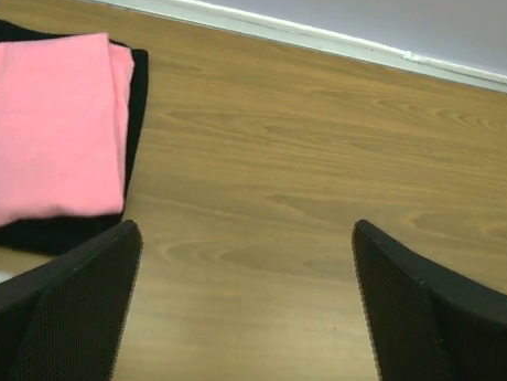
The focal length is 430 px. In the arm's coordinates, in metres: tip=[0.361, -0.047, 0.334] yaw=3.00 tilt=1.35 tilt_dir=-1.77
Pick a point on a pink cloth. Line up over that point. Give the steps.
Pink cloth: pixel (18, 124)
Going straight down, the gripper lands at: (177, 331)
Offset right in the image ≈ -0.177 m
Offset up in the image ≈ 0.184 m
Image right, in the arm's axes = (cos(yaw), sin(yaw)) = (cos(3.00), sin(3.00)) = (-0.990, 0.141)
Image up, in the arm's axes = (-sin(yaw), cos(yaw)) = (-0.141, -0.990)
Move = offset right · image right + offset up · image up = -0.177 · (-0.990, 0.141) + 0.184 · (-0.141, -0.990) = (0.149, -0.207) m
New position = tip + move = (0.361, -0.047) + (0.149, -0.207) = (0.510, -0.254) m
Length of the move = √(0.149² + (-0.207)²) = 0.255 m
Lined up before the move (within 0.02 m)? 0.255 ≥ 0.02, so no
